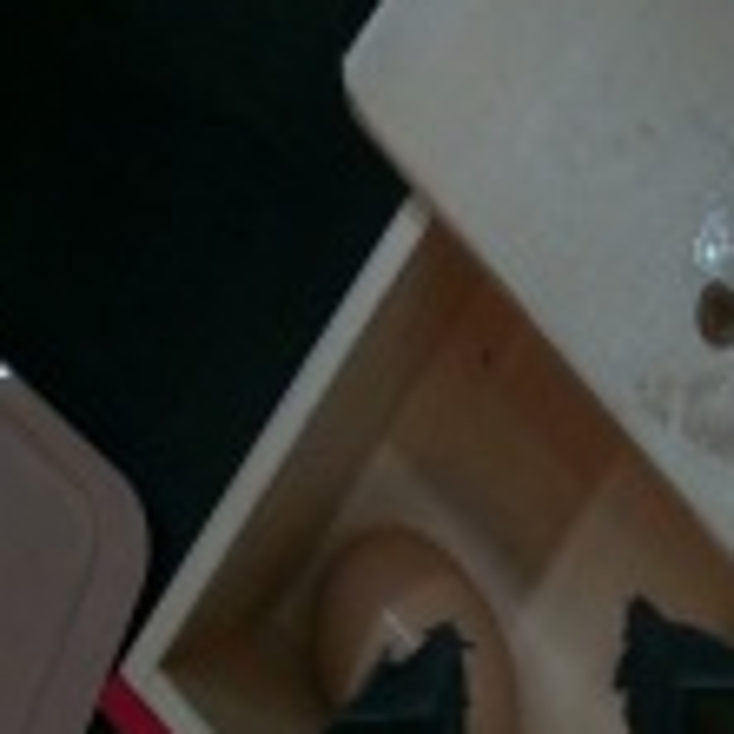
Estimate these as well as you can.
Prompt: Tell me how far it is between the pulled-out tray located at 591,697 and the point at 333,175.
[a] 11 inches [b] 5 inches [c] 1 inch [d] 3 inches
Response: [b]

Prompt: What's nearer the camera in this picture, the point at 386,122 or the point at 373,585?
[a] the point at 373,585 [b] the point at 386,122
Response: [b]

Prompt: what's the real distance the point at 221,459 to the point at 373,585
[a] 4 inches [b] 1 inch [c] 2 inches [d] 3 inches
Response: [d]

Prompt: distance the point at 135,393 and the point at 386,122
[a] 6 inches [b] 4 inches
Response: [a]

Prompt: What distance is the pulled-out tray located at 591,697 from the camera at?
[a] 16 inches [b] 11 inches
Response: [b]

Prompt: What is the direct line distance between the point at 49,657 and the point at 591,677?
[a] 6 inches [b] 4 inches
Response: [a]

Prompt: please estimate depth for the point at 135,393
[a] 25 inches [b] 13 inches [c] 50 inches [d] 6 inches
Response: [b]

